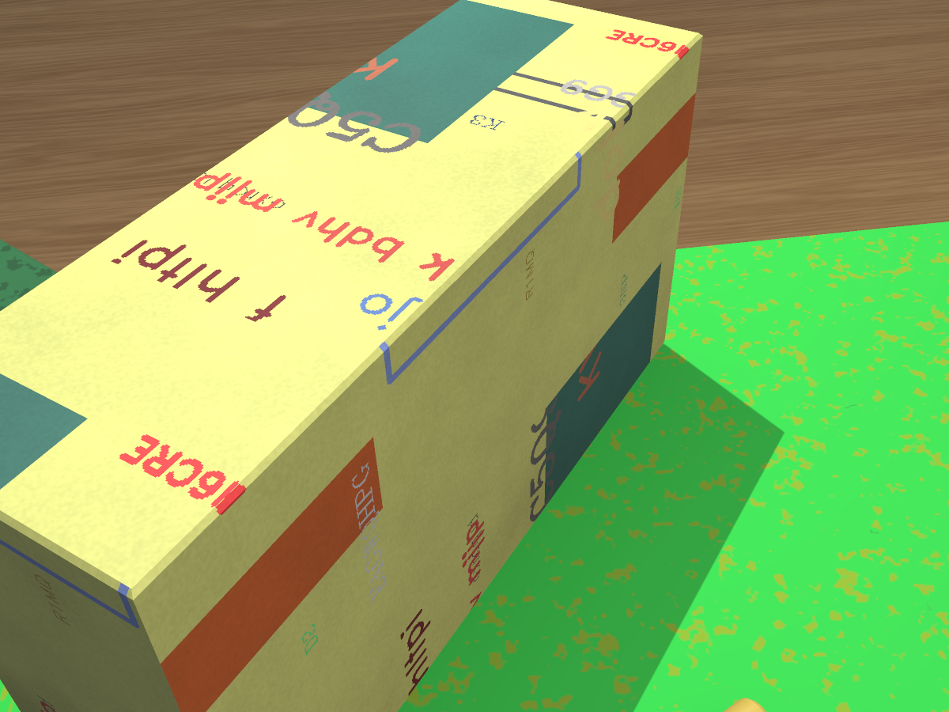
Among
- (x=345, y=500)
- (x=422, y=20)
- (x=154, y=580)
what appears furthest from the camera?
(x=422, y=20)

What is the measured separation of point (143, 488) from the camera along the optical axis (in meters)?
0.14

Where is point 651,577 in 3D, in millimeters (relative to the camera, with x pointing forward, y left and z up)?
(235, -41, -51)

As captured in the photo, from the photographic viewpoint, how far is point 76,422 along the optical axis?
0.14 metres

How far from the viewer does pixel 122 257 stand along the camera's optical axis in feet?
0.57

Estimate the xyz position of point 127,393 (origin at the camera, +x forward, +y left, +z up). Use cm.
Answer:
(14.9, 5.0, -0.5)

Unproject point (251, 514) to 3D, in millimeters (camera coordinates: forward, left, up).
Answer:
(139, 30, -22)

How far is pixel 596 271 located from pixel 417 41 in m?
0.07

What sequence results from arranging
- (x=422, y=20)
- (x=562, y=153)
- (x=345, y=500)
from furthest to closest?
(x=422, y=20) → (x=562, y=153) → (x=345, y=500)

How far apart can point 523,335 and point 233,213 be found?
2.35 inches

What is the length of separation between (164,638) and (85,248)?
1.98 meters

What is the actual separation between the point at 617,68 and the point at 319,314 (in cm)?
9.8

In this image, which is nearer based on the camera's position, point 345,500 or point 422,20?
point 345,500

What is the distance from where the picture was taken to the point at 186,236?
17.8cm

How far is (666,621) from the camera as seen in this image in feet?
0.74

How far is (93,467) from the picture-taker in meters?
0.14

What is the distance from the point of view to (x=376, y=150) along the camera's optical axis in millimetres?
198

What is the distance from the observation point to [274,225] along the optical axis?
0.590ft

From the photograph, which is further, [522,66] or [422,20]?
[422,20]

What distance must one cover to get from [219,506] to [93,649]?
33mm

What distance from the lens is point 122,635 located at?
13.4 centimetres

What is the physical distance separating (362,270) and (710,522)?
12.0cm

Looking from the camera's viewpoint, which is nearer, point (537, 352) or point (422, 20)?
point (537, 352)
